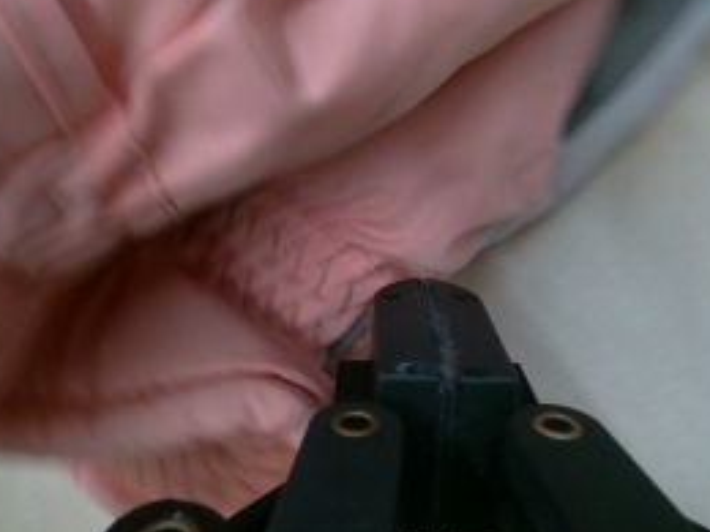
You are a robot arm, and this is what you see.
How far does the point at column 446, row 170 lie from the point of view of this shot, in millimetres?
Maybe 125 millimetres.
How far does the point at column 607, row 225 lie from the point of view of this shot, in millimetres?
Maybe 139 millimetres.
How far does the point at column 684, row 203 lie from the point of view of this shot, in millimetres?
Maybe 139 millimetres.
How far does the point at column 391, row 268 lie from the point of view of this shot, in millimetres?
Maybe 117 millimetres.
